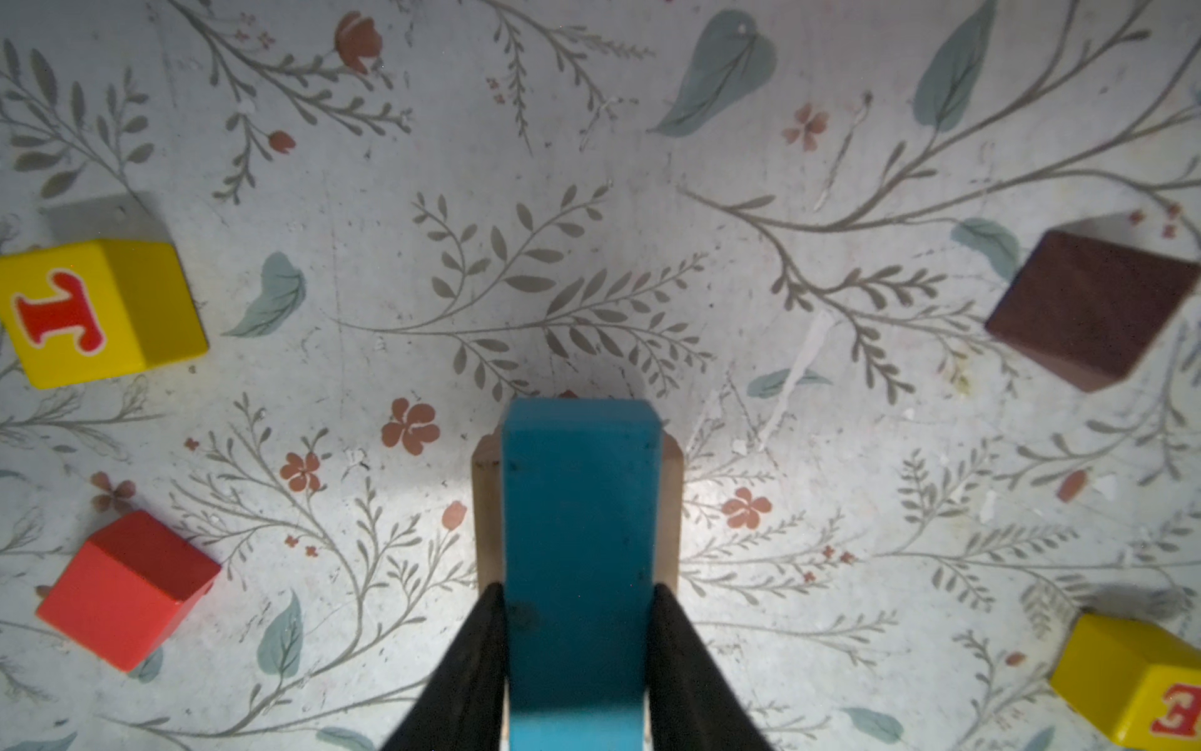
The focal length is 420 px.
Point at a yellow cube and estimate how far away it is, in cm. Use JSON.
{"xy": [97, 311], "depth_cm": 9.8}
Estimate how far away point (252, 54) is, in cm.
10.4
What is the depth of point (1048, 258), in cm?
11.4
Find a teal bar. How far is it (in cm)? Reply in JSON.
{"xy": [594, 559], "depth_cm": 7.7}
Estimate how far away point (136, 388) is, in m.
0.121
